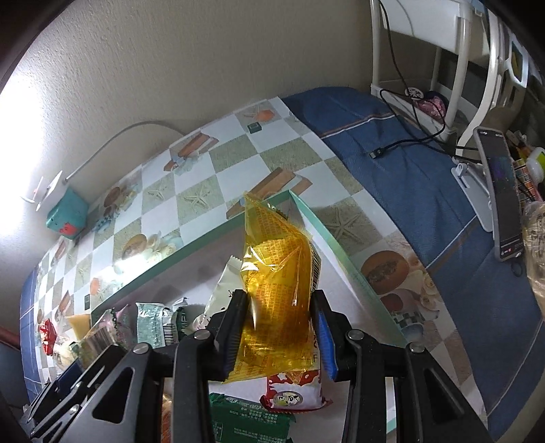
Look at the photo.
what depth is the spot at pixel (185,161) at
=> I'd estimate 0.31 m.
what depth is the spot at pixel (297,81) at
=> I'd estimate 0.34 m.
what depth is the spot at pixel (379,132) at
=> I'd estimate 0.27 m.
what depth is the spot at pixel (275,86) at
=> I'd estimate 0.33 m.
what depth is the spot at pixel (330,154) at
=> I'd estimate 0.25 m.
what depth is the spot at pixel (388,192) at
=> I'd estimate 0.22 m.
